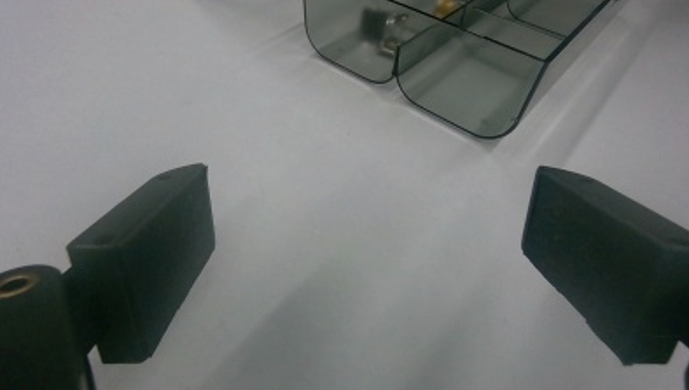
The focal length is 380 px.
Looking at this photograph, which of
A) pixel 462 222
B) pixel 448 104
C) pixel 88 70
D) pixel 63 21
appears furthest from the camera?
pixel 63 21

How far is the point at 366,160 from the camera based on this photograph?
162 mm

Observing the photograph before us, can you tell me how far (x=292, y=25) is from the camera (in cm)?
23.6

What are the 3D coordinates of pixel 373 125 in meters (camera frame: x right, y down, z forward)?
(0.013, -0.033, 0.177)

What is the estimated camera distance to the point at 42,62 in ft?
0.66

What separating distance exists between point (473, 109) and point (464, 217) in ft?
0.17

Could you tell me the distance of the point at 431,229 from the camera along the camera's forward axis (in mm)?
140

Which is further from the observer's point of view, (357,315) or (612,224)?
(357,315)

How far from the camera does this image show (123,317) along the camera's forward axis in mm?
64

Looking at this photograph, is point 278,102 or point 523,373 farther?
point 278,102

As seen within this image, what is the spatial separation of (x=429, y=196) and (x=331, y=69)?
0.10 metres

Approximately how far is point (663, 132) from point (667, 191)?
0.04 metres

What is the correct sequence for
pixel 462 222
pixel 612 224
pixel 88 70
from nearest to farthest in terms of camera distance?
1. pixel 612 224
2. pixel 462 222
3. pixel 88 70

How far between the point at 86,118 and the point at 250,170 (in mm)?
87

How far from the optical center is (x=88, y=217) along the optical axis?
0.14 meters

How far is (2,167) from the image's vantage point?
6.03 inches

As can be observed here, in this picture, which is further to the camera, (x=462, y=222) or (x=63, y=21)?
(x=63, y=21)

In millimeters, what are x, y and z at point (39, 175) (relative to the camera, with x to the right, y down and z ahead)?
(-123, -8, 151)

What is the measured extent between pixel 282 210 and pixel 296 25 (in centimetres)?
14.5

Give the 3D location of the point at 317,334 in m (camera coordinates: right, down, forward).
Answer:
(-0.008, 0.042, 0.114)

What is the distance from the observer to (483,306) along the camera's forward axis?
0.398ft

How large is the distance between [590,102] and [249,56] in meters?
0.18

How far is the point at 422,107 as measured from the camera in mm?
185
